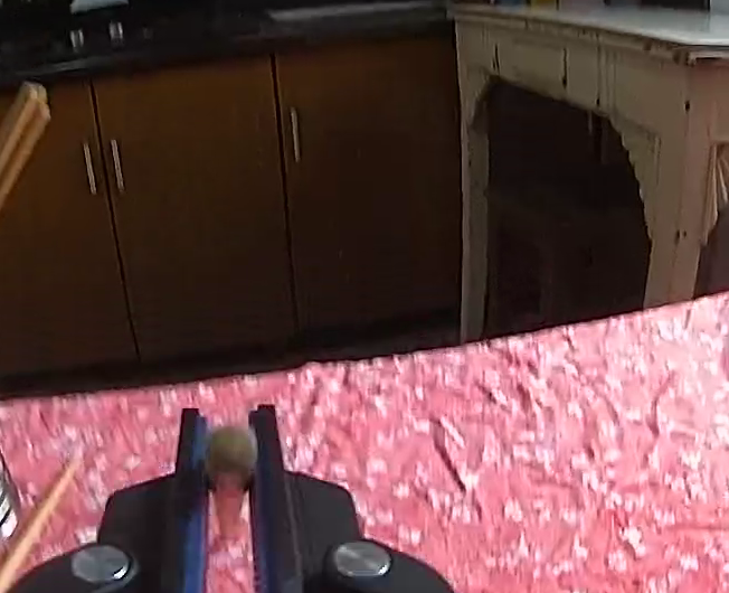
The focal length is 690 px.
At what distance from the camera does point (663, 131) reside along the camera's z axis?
2.538 feet

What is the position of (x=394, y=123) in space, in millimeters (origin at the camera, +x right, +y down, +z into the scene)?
(71, -371, 1460)

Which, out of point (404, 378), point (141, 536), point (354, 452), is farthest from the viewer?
point (404, 378)

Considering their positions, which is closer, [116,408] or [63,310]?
[116,408]

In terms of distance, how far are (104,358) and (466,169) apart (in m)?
0.93

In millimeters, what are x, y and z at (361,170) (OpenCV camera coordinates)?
(-3, -273, 1487)

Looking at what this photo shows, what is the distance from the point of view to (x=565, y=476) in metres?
0.36

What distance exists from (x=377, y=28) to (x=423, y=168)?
0.33 m

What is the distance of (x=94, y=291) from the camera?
1.44m

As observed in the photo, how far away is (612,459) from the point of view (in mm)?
376

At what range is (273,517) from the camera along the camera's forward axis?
0.09 meters

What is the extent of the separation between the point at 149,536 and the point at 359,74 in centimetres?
139.7

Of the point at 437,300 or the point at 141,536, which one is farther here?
the point at 437,300

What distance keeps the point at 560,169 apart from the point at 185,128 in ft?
2.67

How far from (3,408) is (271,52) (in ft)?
3.54

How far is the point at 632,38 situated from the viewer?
0.78 m

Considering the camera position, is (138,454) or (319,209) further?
(319,209)

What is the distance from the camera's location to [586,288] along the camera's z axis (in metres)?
1.24

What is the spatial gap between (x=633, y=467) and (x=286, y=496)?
328 mm

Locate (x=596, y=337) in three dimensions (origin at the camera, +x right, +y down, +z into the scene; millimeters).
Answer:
(177, 32, 500)

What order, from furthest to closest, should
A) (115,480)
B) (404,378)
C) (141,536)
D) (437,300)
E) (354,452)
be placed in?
(437,300) > (404,378) > (354,452) > (115,480) > (141,536)

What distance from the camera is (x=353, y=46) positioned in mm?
1364

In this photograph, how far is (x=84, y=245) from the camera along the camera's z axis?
1381 millimetres
